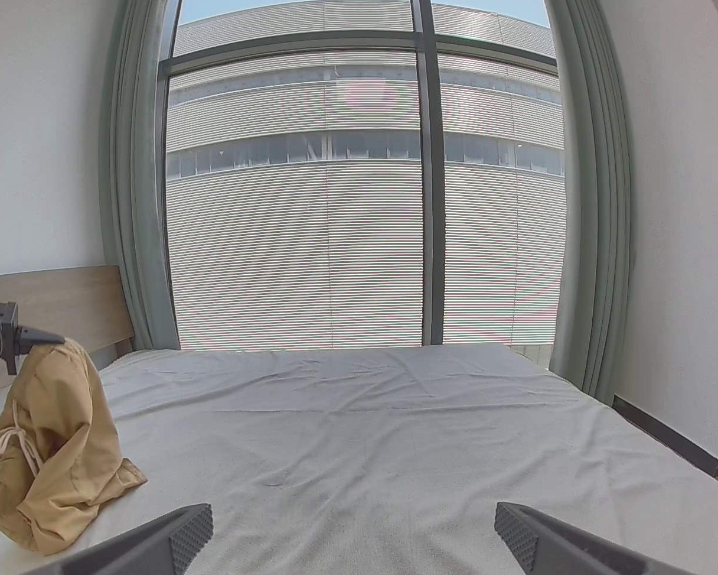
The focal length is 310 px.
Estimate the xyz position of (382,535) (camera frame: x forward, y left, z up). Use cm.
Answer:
(34.9, -3.7, -35.1)

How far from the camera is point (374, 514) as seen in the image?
392 millimetres

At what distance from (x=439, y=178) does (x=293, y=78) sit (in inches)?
37.53

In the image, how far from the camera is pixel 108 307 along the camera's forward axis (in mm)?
1271

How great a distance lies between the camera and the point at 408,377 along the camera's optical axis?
1.017 m

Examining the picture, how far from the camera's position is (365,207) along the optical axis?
1578 millimetres

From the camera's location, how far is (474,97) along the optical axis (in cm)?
149.4

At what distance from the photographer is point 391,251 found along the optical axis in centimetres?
159.4

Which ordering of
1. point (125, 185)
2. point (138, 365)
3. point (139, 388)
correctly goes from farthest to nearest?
point (125, 185), point (138, 365), point (139, 388)

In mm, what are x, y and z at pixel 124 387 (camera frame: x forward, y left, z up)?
(920, 877, -331)

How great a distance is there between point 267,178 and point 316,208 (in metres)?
0.305

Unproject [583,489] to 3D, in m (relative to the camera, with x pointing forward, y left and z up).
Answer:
(0.397, -0.415, -0.339)

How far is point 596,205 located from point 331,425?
1.622 metres

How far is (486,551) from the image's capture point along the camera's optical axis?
11.82 inches

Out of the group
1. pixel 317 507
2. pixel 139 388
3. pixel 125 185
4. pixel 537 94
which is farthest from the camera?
pixel 537 94

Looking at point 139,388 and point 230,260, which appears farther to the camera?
point 230,260

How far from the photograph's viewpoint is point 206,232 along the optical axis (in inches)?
60.64

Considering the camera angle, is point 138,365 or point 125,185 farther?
point 125,185

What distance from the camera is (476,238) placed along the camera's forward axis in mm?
1499

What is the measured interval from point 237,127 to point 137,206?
653mm

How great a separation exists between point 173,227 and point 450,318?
154.1 centimetres

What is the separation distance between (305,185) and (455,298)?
939mm

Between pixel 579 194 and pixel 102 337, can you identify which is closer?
pixel 102 337
